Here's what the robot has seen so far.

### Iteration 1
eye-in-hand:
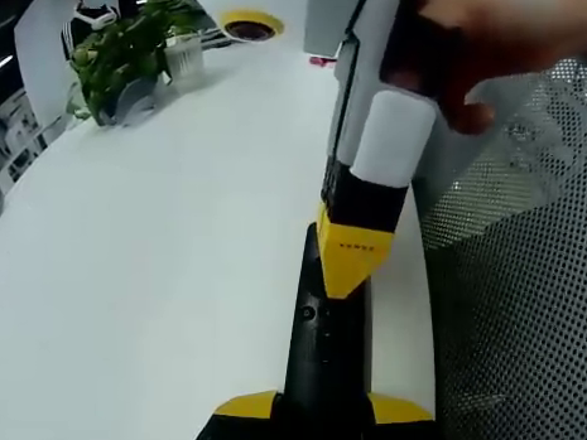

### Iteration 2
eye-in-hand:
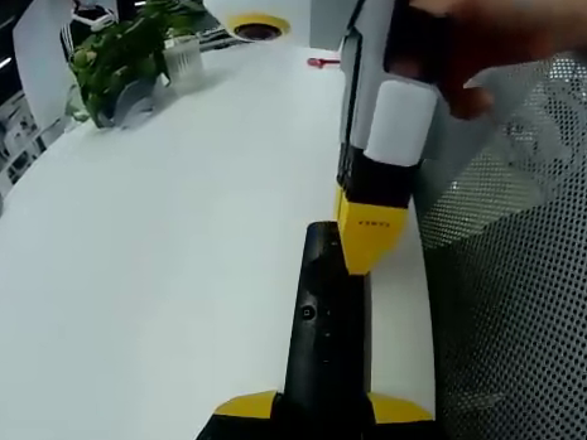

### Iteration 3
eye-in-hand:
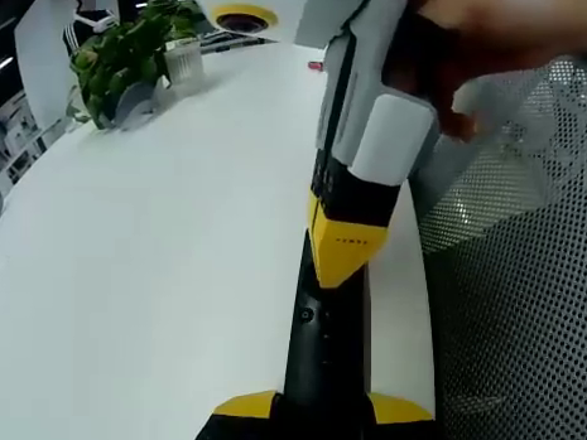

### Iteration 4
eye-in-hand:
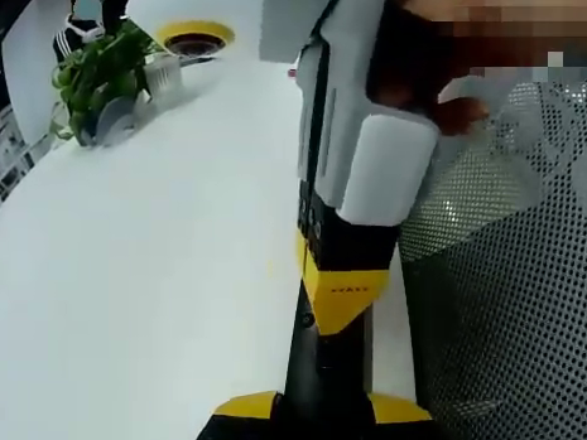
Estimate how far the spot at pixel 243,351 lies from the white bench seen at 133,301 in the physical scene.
about 9.9 cm
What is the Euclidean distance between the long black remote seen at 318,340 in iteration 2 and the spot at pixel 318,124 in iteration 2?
about 26.8 cm
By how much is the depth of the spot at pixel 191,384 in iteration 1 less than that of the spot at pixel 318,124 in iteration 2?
19.9 cm
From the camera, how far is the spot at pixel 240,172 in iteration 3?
about 26.4 cm
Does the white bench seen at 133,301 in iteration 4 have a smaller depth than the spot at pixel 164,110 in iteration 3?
yes
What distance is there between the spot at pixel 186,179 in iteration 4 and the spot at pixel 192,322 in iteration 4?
about 17.6 cm
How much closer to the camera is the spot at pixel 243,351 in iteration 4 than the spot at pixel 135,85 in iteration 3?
28.5 cm
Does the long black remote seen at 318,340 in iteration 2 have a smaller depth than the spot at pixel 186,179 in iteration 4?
yes
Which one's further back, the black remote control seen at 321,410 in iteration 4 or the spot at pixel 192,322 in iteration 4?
the spot at pixel 192,322 in iteration 4
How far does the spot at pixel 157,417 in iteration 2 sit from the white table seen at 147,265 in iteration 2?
about 11.5 cm
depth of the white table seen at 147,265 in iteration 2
about 18.8 cm
